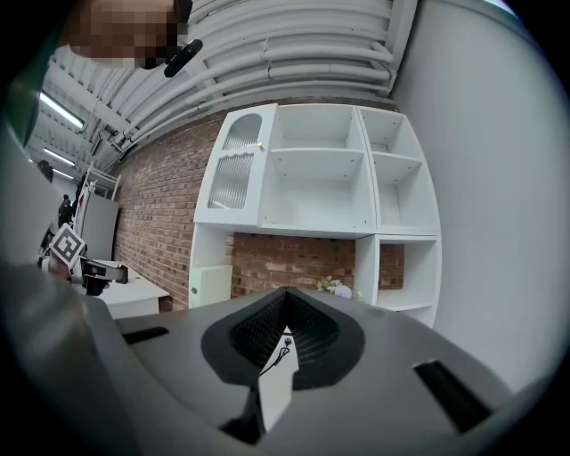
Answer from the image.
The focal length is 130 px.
Which is further into the scene, the spot at pixel (x=372, y=221) or the spot at pixel (x=223, y=142)? The spot at pixel (x=223, y=142).
Along the viewing direction, how far away is the spot at pixel (x=163, y=203)? A rough figure will do. 1023 millimetres.
Tell me the distance from the viewpoint to the spot at pixel (x=355, y=275). A rough figure will do. 565 millimetres.
